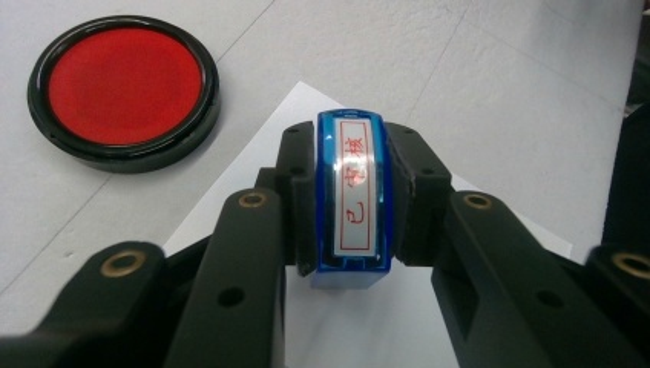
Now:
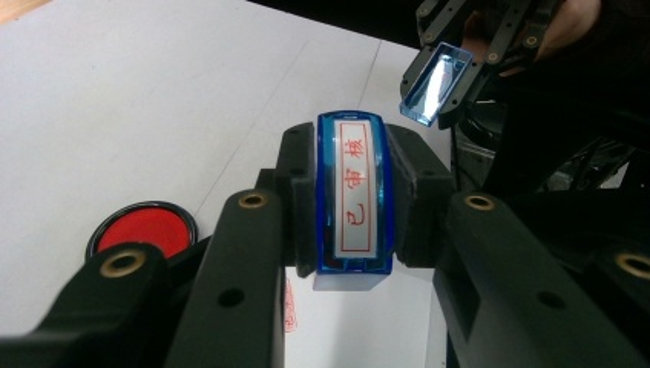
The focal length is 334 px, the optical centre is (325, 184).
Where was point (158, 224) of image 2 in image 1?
[154, 58]
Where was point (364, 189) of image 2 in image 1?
moved
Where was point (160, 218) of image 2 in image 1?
[158, 49]
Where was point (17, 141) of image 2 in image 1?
out of view
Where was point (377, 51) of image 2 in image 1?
out of view
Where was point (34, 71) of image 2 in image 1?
out of view
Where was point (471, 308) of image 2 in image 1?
on the gripper
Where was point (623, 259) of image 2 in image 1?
on the gripper
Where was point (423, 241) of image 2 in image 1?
on the gripper
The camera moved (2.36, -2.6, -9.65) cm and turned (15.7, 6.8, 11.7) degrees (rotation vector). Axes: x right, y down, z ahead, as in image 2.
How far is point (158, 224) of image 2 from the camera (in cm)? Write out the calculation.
In image 1: (154, 58)
Lens distortion: small
Corrected for the turn = (154, 58) rotated by (-15.7, -6.8, -11.7) degrees = (97, 190)
Disparity in x = 97 - 158 = -61 px
Pixels from centre = 97 - 325 = -228 px
Depth = (focal length × move right - pixels from centre × move ahead) / disparity = (334 × 2.36 - (-228) × (-9.65)) / (-61) = (788.24 - 2200.2) / (-61) = -1411.96 / (-61) = 23.1 cm
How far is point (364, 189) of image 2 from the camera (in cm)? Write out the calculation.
In image 1: it moved, so can't triangulate
Depth by eye ≈ 9.4 cm
